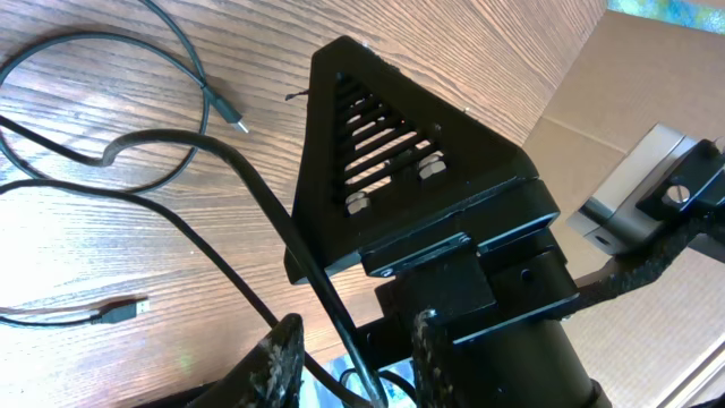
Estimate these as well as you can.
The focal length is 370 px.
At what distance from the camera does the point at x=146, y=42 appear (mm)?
Depth: 247 mm.

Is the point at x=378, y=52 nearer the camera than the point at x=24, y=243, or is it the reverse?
The point at x=24, y=243 is closer to the camera.

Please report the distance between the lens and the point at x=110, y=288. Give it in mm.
328 mm from the camera.

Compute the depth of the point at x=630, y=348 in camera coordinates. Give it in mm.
Its depth is about 630 mm.

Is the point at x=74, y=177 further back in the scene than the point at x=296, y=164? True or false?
False

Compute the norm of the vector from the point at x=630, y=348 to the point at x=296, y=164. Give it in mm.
About 653 mm, straight-line.

